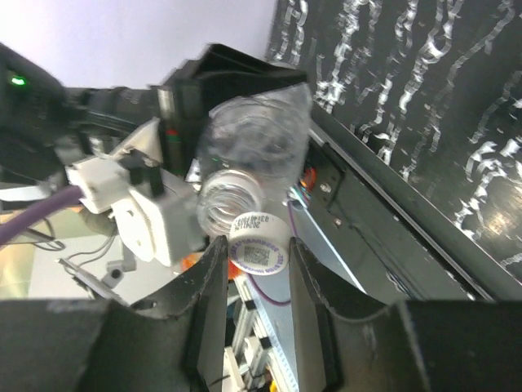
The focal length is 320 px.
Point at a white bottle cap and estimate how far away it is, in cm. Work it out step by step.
Location: (259, 237)
Endpoints: (255, 273), (262, 213)
Size in the image = √((262 − 255)² + (273 − 213)²) = 60 px
Real size ≈ 2.8 cm
Distance from the camera = focal length × real size / size in the image = 320 × 2.8 / 60 = 14.9 cm
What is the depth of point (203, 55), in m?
0.219
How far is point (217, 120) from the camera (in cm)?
19.7
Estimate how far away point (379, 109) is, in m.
0.394
